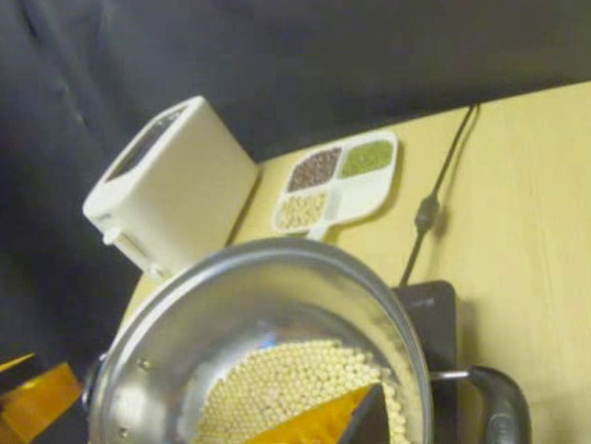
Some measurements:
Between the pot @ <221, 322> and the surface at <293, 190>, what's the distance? About 26.3 centimetres apart.
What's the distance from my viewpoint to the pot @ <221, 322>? 33.8 centimetres, roughly.
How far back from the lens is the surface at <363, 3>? That's 45.3 centimetres.
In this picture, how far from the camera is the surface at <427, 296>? Roughly 29.5 centimetres.
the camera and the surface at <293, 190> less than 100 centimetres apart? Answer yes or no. yes
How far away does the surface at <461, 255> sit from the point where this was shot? 37.3 centimetres from the camera.
